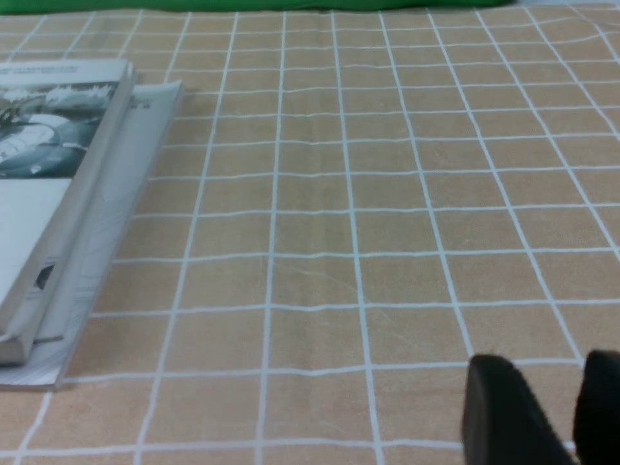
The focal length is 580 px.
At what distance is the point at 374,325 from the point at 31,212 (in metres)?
0.201

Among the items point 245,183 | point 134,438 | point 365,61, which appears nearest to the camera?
point 134,438

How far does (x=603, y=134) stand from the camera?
47.2cm

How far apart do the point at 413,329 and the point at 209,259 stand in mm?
132

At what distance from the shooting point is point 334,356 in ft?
0.997

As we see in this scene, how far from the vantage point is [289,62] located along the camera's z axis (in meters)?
0.585

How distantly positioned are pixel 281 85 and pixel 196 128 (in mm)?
103

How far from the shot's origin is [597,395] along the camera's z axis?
11.4 cm

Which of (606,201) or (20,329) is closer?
(20,329)

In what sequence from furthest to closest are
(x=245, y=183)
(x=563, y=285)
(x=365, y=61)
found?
(x=365, y=61)
(x=245, y=183)
(x=563, y=285)

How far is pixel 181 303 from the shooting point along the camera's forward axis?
1.096 feet

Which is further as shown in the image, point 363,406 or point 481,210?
point 481,210

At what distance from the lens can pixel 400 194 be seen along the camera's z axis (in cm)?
41.4

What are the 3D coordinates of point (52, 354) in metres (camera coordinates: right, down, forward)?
(-0.131, 0.062, 0.301)

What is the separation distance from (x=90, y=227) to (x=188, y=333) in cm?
11.2

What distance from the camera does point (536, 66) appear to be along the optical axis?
56.7cm

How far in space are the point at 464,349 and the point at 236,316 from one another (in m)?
0.125

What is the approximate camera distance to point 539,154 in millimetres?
452

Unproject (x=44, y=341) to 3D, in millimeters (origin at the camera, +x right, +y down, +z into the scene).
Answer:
(-137, 56, 306)

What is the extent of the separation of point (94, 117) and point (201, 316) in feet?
0.612

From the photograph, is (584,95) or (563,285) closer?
(563,285)

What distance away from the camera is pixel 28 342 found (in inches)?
11.45

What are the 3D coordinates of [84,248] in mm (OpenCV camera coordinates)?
(-138, 10, 362)
